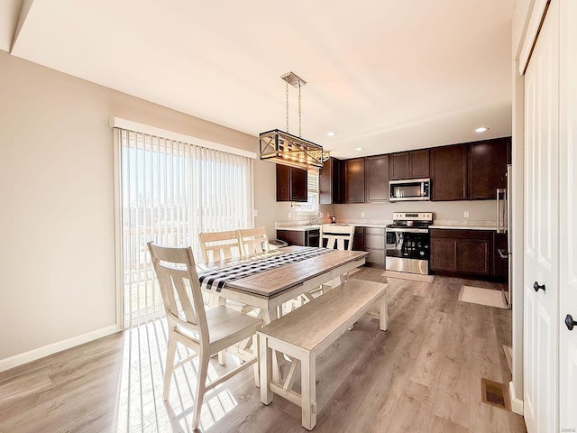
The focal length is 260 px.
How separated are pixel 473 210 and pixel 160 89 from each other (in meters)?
5.44

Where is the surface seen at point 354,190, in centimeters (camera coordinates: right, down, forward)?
(152, -59, 588)

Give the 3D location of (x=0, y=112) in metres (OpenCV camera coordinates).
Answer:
(-2.28, -0.82, 2.04)

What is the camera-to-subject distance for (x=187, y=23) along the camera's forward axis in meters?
1.73

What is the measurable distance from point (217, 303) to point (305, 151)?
1.64m

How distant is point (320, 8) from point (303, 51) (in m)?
0.42

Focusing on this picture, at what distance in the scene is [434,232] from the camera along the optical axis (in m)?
4.71

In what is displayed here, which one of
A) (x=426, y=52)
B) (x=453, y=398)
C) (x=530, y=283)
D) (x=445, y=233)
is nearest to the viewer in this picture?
(x=530, y=283)

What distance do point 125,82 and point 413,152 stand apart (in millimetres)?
4869

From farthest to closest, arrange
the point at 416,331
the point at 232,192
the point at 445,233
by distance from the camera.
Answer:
1. the point at 445,233
2. the point at 232,192
3. the point at 416,331

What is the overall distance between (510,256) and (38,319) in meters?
4.76

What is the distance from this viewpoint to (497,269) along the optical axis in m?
4.21

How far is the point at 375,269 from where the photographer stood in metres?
5.28

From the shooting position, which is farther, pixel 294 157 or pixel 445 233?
pixel 445 233

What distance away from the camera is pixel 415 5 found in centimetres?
159

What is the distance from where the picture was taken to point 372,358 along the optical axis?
85.2 inches

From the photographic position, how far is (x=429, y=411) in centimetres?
158

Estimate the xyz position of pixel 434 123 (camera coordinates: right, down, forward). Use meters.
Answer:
(2.05, -1.32, 3.62)

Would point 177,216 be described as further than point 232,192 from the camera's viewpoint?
No

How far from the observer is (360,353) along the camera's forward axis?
88.7 inches

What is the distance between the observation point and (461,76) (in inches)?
96.1

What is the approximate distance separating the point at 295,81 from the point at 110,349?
303cm

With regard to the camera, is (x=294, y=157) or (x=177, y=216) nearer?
(x=294, y=157)
